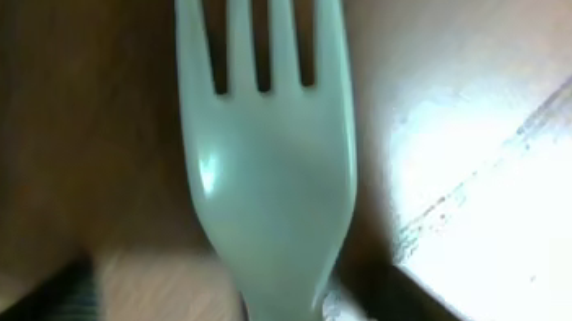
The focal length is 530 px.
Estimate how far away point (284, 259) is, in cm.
8.3
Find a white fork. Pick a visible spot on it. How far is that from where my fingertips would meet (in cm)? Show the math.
Where the fingertips would meet: at (230, 306), depth ≈ 9.5 cm
White fork: at (271, 140), depth ≈ 7.7 cm
Ahead = object depth − fingertip depth = 7.7 − 9.5 = -1.8 cm
Right of the fingertips ≈ 0.6 cm
Down from the fingertips ≈ -3.1 cm
Distance = √(ahead² + right² + down²) = √((-1.8)² + 0.6² + (-3.1)²) = 3.6 cm
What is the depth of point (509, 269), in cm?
9.3
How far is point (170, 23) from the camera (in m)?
0.08
